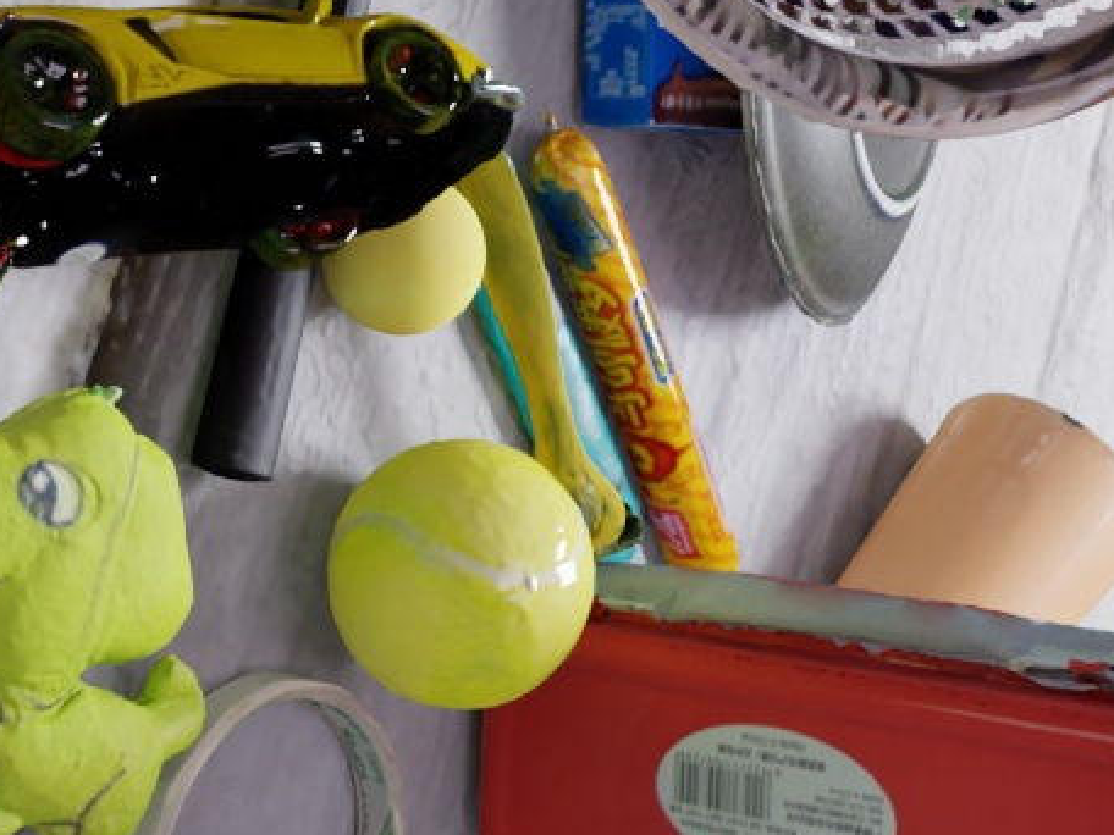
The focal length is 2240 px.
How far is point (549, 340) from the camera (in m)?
0.60
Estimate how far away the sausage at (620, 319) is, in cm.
63.3
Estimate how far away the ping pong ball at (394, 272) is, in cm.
54.6
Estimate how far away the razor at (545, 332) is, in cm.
58.0
